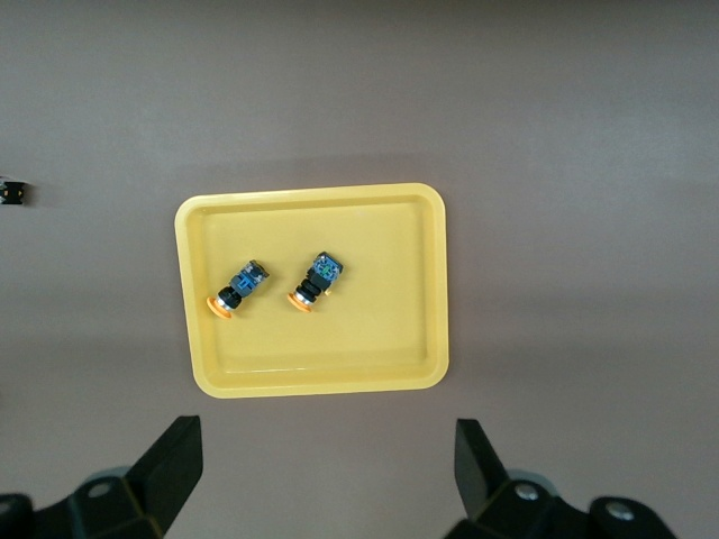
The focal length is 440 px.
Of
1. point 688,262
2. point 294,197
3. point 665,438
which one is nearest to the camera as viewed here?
point 294,197

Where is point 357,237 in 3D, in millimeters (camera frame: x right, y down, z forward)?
(-6, -44, 563)

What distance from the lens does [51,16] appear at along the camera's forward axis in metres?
0.525

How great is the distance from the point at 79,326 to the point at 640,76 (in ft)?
2.605

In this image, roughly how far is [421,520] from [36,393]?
0.574 metres

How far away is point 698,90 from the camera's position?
1.740ft

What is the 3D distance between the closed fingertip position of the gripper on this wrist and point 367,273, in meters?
0.411

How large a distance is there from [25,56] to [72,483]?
1.899ft

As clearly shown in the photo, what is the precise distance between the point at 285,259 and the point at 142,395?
28.2 cm

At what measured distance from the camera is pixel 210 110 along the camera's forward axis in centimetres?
54.1

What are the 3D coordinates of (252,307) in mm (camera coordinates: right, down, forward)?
(-147, 48, 580)

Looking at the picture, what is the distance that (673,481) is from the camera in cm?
61.1

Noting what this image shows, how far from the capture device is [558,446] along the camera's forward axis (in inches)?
23.81

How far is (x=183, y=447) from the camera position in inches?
5.30

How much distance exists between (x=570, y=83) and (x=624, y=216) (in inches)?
7.13

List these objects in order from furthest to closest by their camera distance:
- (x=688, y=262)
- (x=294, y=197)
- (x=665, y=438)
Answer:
(x=665, y=438)
(x=688, y=262)
(x=294, y=197)

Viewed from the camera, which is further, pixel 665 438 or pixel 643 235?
pixel 665 438

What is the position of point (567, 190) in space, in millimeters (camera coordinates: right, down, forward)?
(262, -103, 551)

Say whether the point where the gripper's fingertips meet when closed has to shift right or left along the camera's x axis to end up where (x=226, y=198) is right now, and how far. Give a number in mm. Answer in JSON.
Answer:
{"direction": "left", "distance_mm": 154}

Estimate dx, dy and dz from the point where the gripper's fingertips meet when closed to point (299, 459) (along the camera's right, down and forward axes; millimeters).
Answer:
(-78, 208, 450)

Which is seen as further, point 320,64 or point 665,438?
point 665,438

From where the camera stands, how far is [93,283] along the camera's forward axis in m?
0.577

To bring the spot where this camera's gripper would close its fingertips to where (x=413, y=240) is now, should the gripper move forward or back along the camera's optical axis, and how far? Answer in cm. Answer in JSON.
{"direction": "forward", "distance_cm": 39.9}

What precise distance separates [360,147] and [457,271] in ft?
0.663

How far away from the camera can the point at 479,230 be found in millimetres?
560

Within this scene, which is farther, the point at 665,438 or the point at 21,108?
the point at 665,438

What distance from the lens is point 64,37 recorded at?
20.81 inches
